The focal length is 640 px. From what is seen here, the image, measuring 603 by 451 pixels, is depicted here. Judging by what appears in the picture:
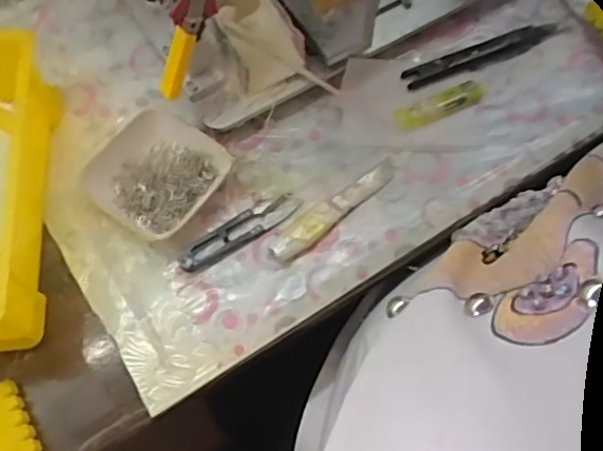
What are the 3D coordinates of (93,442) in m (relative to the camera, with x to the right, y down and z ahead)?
(-0.142, 0.147, 0.436)

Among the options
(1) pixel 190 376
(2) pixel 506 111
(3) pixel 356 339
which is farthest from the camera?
(2) pixel 506 111

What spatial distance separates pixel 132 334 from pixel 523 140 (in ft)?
1.152

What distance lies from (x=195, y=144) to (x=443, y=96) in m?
0.219

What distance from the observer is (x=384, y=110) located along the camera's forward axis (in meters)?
0.548

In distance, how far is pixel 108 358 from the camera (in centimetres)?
45.7

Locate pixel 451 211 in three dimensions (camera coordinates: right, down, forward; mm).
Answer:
(119, -11, 509)

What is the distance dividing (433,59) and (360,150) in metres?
0.118

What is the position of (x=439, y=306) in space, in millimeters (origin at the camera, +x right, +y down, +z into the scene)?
(67, 39, 312)

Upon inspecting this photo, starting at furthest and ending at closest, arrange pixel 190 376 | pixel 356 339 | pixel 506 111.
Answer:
pixel 506 111
pixel 356 339
pixel 190 376

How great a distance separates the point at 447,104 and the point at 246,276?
0.230 m

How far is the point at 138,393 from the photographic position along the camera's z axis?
0.451 meters

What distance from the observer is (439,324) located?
0.985 ft

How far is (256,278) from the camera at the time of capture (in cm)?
49.0

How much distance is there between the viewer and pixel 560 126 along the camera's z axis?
541 millimetres

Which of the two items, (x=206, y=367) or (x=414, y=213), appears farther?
(x=414, y=213)

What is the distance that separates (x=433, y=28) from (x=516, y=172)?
15.6 cm

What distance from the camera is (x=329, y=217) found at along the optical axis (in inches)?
19.73

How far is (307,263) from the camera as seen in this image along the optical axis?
19.23 inches

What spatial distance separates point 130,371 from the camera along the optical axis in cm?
45.5

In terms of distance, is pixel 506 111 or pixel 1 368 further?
pixel 506 111

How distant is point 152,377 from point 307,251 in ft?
0.481

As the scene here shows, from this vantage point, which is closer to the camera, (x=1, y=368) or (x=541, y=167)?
(x=1, y=368)
